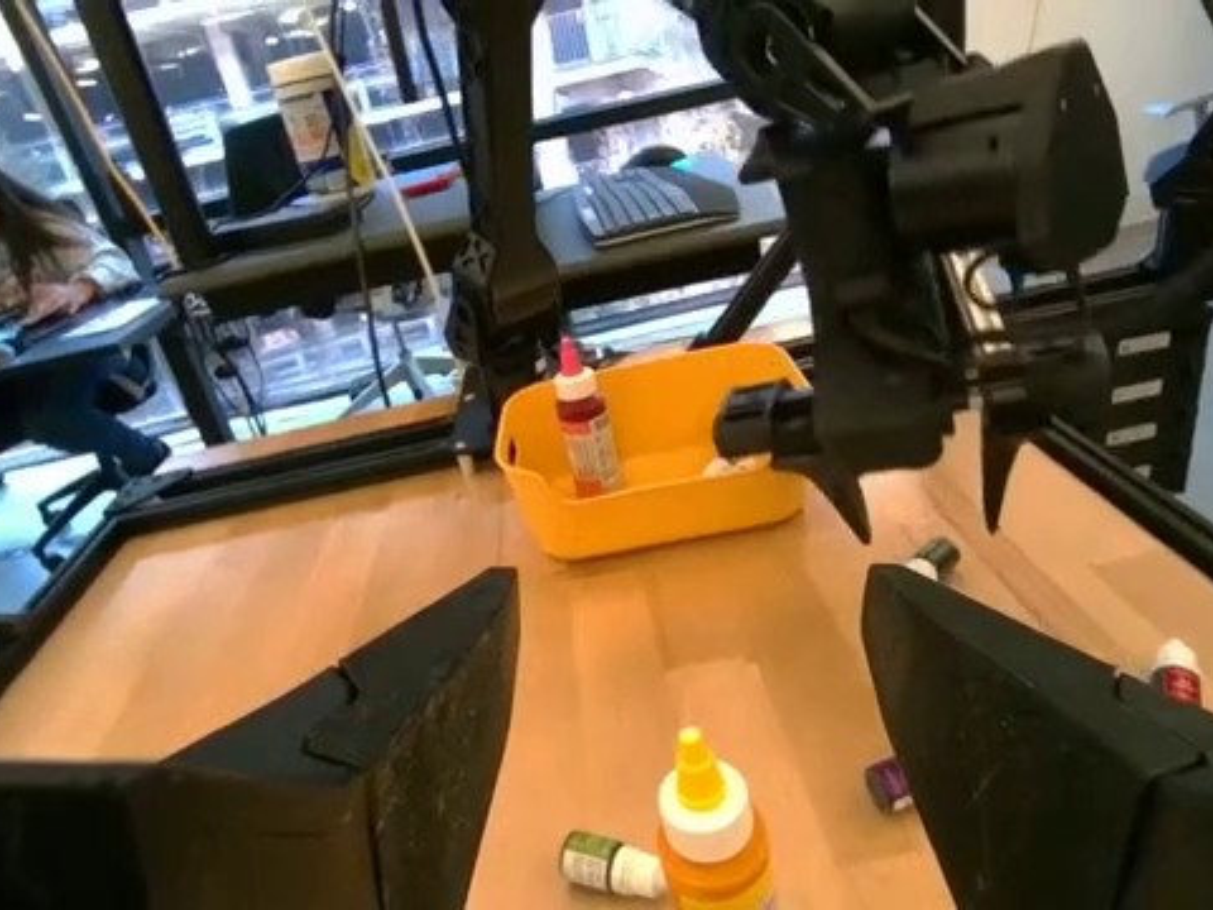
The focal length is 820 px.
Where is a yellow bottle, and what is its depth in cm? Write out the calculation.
Pixel: (711, 832)
Endpoints: (662, 827), (758, 815)
Size in the image = √((758 − 662)² + (827 − 815)²) = 97 px
Physical size ≈ 2.9 cm
Depth = focal length × physical size ÷ size in the image = 820 × 2.9 ÷ 97 = 24.5 cm
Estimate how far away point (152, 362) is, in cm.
250.6
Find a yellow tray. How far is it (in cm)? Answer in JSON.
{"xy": [673, 504], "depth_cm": 50.2}
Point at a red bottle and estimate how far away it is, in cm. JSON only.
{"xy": [582, 408], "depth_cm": 52.8}
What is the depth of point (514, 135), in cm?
56.6
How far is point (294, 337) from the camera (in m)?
3.193
